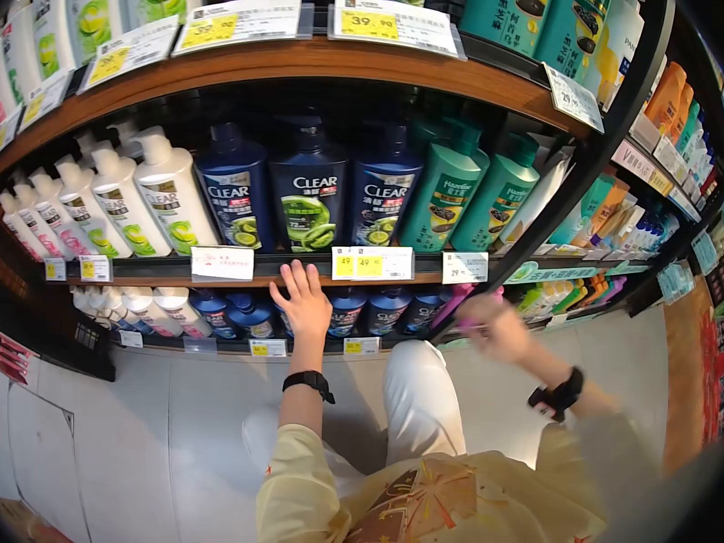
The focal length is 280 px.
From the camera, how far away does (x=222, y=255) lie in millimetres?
376

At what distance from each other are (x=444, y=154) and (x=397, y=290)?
307mm

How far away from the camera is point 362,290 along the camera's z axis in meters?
0.55

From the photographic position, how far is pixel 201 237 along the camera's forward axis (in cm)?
35.8

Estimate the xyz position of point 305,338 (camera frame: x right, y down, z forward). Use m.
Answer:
(-0.087, 0.105, 0.421)

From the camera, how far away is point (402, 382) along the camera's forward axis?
504 millimetres

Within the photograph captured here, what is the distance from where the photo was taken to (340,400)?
2.322 feet

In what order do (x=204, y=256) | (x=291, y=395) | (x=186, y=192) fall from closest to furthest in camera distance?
(x=186, y=192)
(x=291, y=395)
(x=204, y=256)

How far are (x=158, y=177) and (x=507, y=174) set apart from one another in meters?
0.45

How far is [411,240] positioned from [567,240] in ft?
1.16

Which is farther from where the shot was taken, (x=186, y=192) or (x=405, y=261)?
(x=405, y=261)

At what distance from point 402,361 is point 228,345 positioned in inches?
17.78

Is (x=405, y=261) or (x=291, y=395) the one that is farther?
(x=405, y=261)

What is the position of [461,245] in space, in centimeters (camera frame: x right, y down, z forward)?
(17.6, -4.4, 46.9)

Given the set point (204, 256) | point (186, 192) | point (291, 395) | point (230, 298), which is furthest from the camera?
point (230, 298)

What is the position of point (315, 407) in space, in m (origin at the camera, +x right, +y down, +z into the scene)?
(-0.058, 0.178, 0.328)

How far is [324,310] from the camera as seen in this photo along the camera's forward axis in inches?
17.66

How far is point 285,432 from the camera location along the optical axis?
0.27m

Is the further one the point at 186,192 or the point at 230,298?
the point at 230,298

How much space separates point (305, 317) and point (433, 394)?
0.28m

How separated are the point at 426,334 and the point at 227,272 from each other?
571 mm

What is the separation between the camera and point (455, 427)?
460 mm

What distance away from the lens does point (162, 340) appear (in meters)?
0.62
